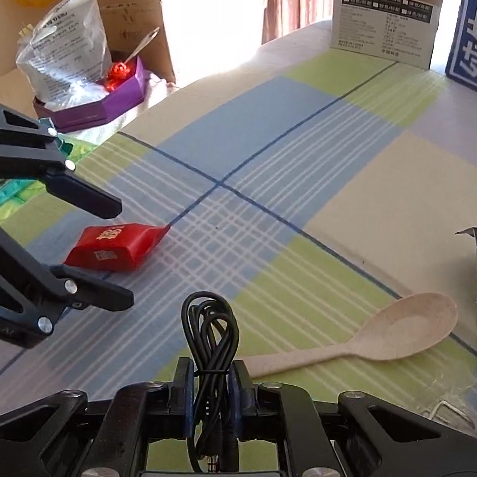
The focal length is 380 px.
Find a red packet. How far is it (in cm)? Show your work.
Pixel: (131, 245)
Endpoints: (117, 224), (117, 272)
Size in the image = 272 − 224 = 48 px
Physical size ≈ 2.9 cm
Depth = focal length × physical size / size in the image = 380 × 2.9 / 48 = 23.0 cm
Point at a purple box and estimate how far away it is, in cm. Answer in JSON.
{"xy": [111, 99], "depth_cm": 78.1}
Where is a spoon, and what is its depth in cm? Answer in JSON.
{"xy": [403, 328], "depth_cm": 18.7}
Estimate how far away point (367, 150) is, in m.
0.276
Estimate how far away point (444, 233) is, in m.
0.225
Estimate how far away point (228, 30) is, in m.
1.048
